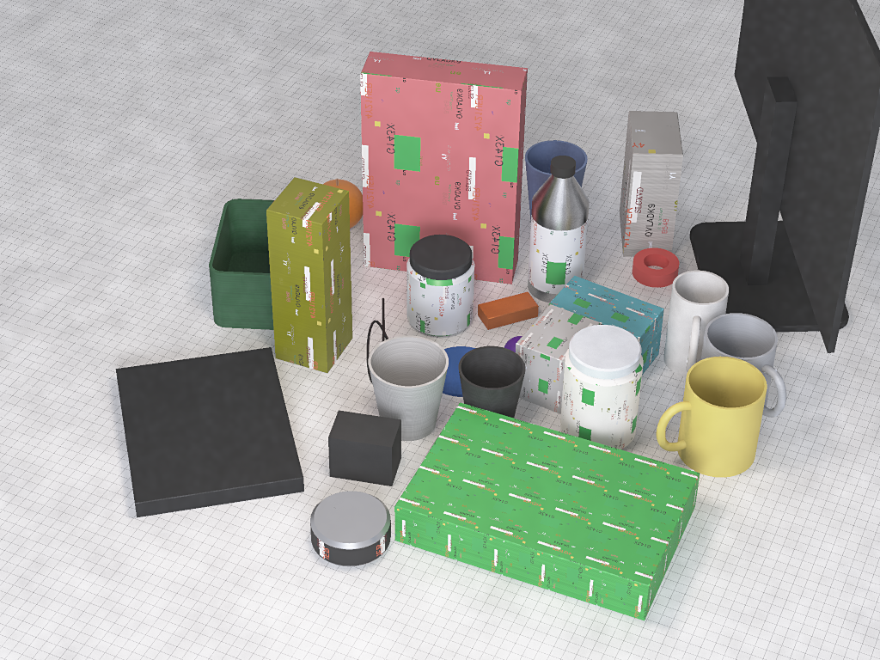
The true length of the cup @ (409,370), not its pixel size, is 0.12 metres.
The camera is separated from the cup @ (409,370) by 2.04 metres.
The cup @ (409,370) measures 0.08 metres across.
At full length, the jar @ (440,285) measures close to 0.12 metres.
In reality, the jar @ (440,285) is 0.08 metres wide.
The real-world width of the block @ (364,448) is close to 0.08 metres.
